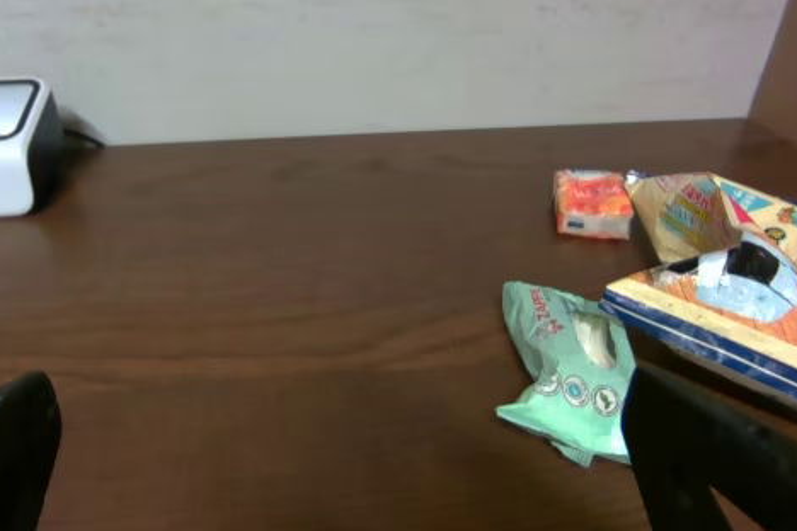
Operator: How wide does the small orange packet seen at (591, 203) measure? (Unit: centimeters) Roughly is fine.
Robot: 5
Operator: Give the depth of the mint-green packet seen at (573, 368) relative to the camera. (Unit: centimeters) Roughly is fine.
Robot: 27
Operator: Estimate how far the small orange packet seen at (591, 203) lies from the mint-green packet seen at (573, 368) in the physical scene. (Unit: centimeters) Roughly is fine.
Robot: 21
